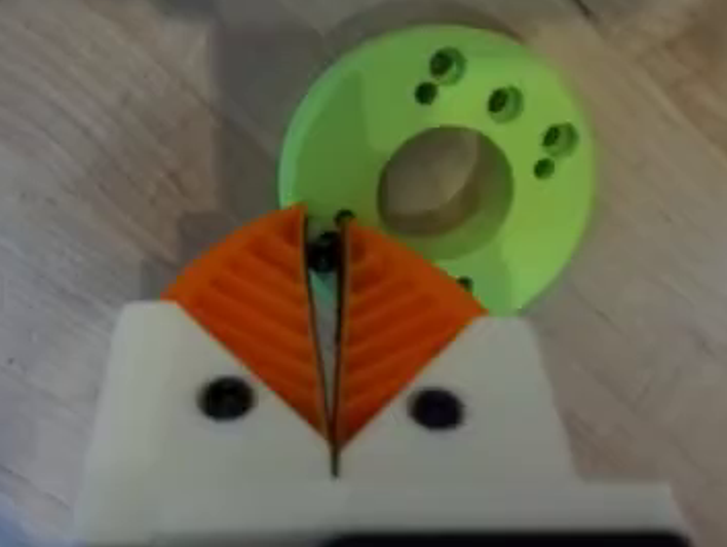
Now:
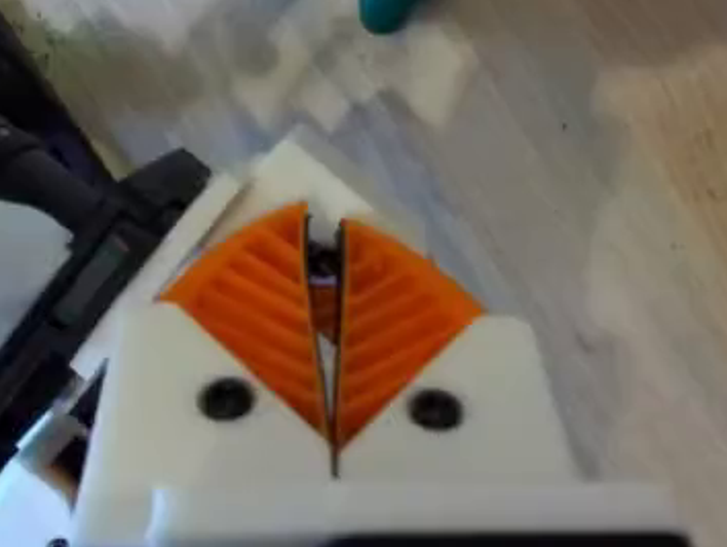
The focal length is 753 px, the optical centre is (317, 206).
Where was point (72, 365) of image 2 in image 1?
out of view
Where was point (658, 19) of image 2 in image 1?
[17, 25]
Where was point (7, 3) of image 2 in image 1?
out of view
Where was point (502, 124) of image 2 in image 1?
out of view
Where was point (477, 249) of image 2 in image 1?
out of view
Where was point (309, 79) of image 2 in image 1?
out of view
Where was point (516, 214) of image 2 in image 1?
out of view
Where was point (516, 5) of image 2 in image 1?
out of view
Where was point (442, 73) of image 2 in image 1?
out of view
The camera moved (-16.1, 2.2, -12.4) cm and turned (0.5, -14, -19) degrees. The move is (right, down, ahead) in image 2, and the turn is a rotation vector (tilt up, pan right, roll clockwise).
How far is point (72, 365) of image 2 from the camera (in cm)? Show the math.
Same point in image 1: out of view, so can't triangulate
Depth ≈ 20.4 cm
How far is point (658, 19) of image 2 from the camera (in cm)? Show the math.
Same point in image 1: (17, 25)
Lens distortion: small
With the camera's turn undone = (17, 25) rotated by (-0.5, 14, 19) degrees = (281, -12)
Parallax in x = 281 - 658 = -377 px
Pixels from centre = 281 - 317 = -36 px
Depth = (focal length · move right - pixels from centre · move ahead) / parallax = (753 · (-16.1) - (-36) · (-12.4)) / (-377) = (-12123.3 - 446.4) / (-377) = -12569.7 / (-377) = 33.3 cm
